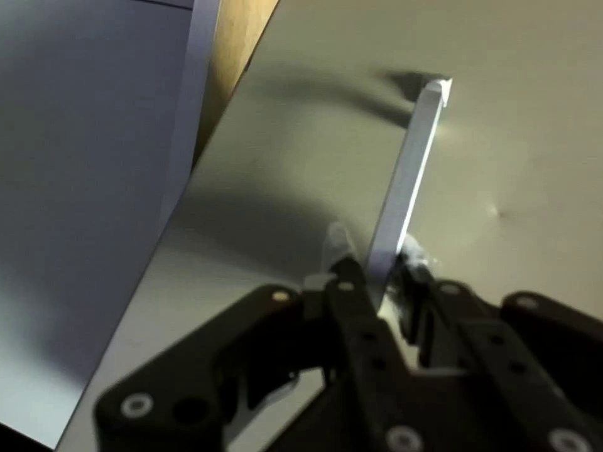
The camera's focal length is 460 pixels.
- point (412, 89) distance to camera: 9.0 inches
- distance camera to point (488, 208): 8.3 inches
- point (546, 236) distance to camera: 8.1 inches
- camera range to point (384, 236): 6.8 inches
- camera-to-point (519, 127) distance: 8.5 inches
